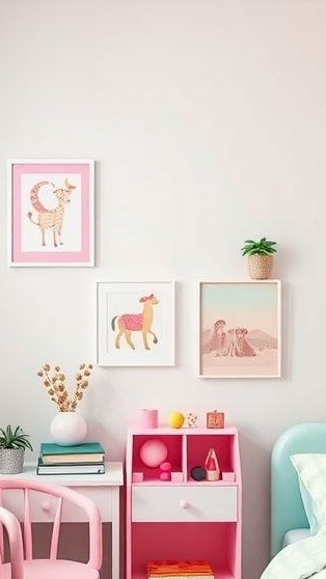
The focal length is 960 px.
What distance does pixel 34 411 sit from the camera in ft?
13.5

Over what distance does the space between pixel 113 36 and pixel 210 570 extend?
2.28 m

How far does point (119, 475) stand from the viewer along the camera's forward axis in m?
3.78

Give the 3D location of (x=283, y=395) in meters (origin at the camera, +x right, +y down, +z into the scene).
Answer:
(0.52, 0.46, 4.14)

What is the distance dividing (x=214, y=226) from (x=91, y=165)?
0.58 m

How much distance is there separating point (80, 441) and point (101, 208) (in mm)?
999

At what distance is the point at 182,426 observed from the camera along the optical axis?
400 cm

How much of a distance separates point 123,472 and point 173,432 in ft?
0.90

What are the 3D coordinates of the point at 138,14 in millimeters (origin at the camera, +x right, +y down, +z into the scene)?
(-104, -1175, 4153)

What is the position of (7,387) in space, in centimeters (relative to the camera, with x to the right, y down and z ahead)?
(-67, 42, 412)

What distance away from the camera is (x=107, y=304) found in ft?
13.5

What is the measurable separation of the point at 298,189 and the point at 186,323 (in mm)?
754

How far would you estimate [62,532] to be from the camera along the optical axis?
4.09 m

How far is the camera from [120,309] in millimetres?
4115

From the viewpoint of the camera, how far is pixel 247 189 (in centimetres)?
415

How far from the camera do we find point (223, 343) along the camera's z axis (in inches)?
162

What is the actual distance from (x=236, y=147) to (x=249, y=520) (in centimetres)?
162

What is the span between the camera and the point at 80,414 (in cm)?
408
